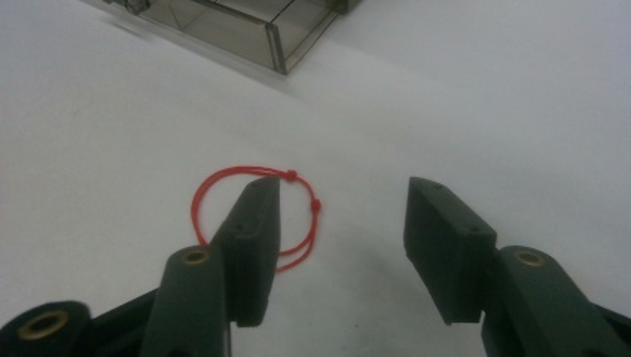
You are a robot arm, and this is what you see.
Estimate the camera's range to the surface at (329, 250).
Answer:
Relative to the camera, the surface at (329, 250) sits at a depth of 130 millimetres.
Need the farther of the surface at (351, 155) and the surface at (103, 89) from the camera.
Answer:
From the camera's viewpoint, the farther of the surface at (351, 155) and the surface at (103, 89) is the surface at (103, 89).
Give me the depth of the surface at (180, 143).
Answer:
The camera is separated from the surface at (180, 143) by 160 millimetres.
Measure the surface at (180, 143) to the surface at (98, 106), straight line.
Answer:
Taking depth into account, the surface at (180, 143) and the surface at (98, 106) are 58 millimetres apart.
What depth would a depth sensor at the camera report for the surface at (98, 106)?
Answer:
The surface at (98, 106) is at a depth of 175 millimetres.
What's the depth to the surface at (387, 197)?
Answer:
Seen from the camera, the surface at (387, 197) lies at a depth of 141 millimetres.
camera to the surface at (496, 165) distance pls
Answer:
Measured from the camera, the surface at (496, 165) is 146 millimetres away.
